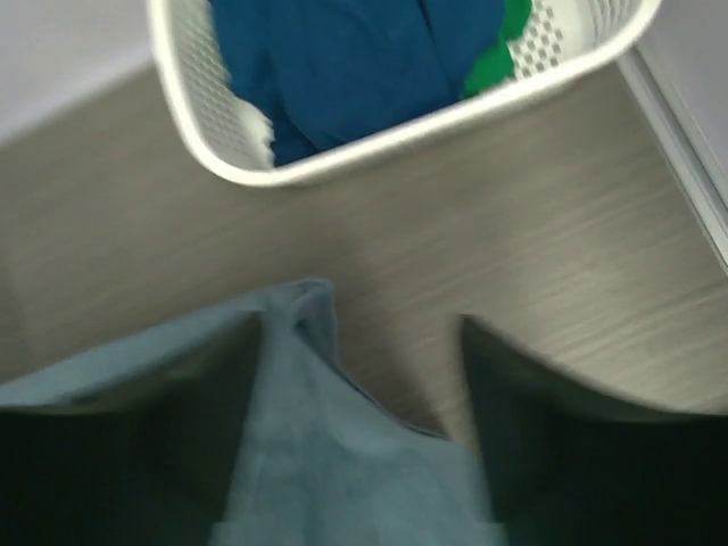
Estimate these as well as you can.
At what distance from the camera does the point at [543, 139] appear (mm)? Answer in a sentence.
From where the picture was taken, the point at [543, 139] is about 383 mm away.

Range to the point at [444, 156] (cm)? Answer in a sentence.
The point at [444, 156] appears at a camera distance of 39.5 cm.

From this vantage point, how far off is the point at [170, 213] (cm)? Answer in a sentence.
From the lens, the point at [170, 213] is about 43.8 cm away.

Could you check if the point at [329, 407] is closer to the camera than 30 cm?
No

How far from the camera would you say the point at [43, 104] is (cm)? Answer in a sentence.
Seen from the camera, the point at [43, 104] lies at a depth of 46.0 cm.

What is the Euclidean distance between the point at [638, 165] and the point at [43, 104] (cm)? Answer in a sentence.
The real-world distance between the point at [638, 165] and the point at [43, 104] is approximately 57.7 cm.

